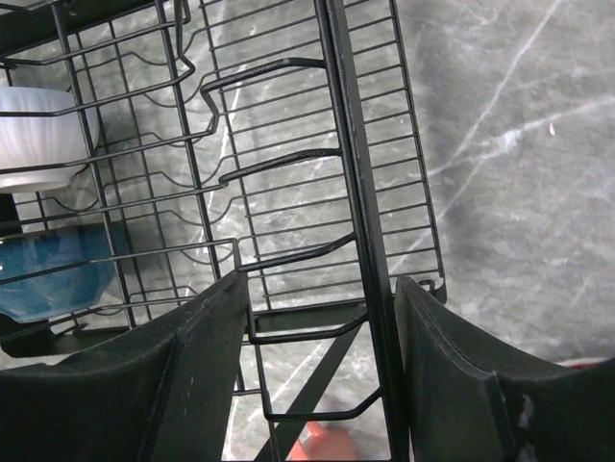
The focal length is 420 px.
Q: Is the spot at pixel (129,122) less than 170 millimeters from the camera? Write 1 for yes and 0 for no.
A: 0
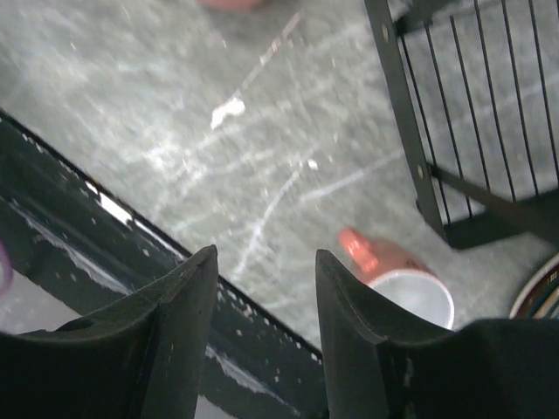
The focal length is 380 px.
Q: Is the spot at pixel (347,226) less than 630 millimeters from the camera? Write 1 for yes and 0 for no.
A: 1
